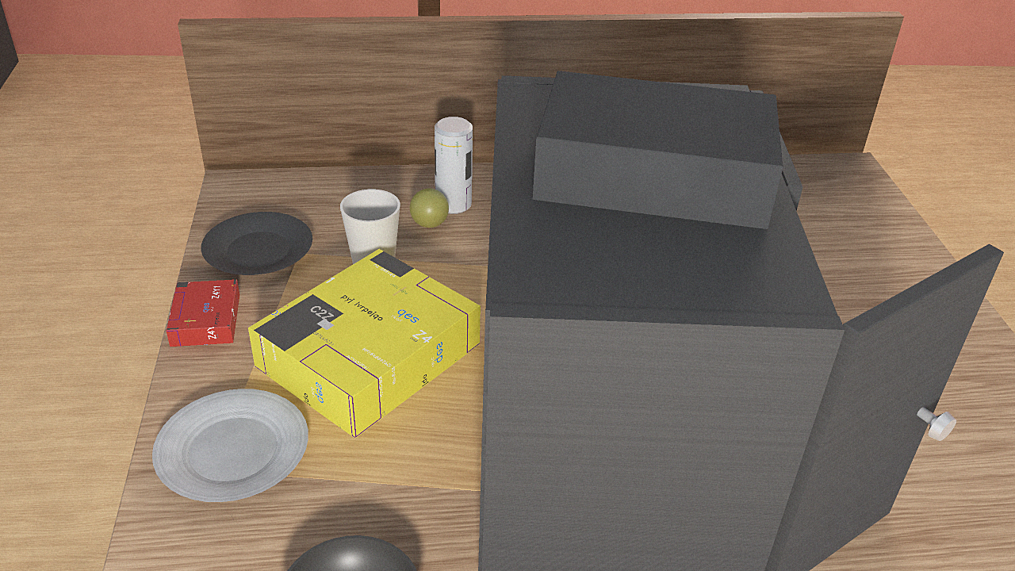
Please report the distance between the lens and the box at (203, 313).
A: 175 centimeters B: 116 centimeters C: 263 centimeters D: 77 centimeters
B: 116 centimeters
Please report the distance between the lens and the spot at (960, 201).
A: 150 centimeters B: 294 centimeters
B: 294 centimeters
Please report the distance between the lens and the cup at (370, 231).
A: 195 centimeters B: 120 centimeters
B: 120 centimeters
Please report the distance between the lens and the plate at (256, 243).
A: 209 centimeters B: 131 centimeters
B: 131 centimeters
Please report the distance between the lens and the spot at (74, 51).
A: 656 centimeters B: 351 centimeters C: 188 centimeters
B: 351 centimeters
